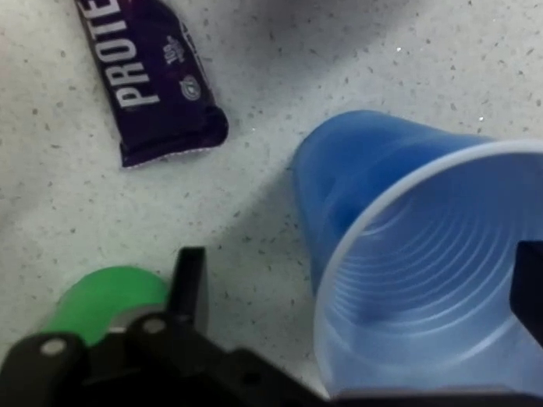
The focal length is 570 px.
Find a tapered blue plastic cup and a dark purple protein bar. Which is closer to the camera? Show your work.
Tapered blue plastic cup: pixel (423, 199), depth ≈ 23.9 cm
Dark purple protein bar: pixel (170, 118), depth ≈ 21.6 cm
Depths: 21.6 < 23.9
Closer to the camera: dark purple protein bar
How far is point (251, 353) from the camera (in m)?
0.101
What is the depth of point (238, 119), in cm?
24.0
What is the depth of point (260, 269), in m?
0.269
